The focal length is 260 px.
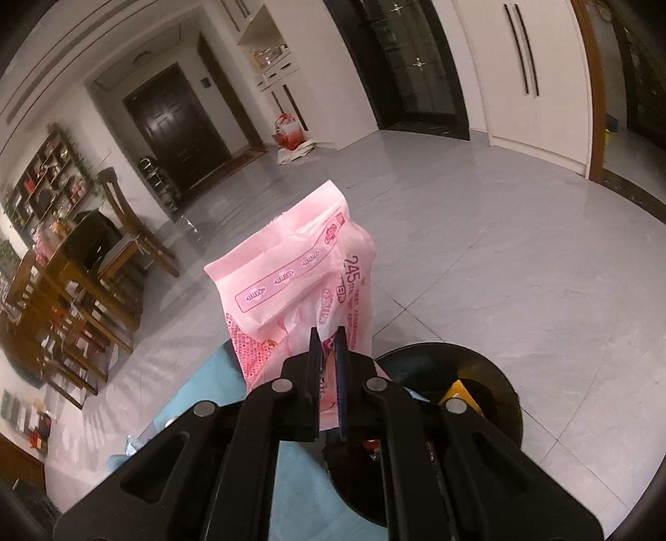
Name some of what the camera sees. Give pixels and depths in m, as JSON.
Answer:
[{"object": "pink wrapper", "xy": [300, 287], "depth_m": 0.112}]

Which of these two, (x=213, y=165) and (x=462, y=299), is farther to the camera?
(x=213, y=165)

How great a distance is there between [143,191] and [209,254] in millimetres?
1733

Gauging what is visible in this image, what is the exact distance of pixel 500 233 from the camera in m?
0.76

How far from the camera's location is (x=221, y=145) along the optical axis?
3.64 metres

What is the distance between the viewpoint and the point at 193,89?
9.626 ft

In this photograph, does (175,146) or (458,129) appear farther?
(175,146)

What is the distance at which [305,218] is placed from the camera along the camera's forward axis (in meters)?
0.12

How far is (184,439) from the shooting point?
5.1cm

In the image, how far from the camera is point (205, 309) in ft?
3.75

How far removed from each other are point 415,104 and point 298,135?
44.06 inches

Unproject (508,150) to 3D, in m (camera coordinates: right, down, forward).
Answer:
(1.031, -0.696, 1.101)

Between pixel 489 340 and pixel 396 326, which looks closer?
pixel 489 340

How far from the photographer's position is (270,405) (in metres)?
0.07

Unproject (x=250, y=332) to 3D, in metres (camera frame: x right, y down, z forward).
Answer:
(-0.038, 0.029, 0.115)

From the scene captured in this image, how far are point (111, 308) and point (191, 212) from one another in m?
1.72

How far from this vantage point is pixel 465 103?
1144 mm

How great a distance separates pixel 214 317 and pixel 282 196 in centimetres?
99.1
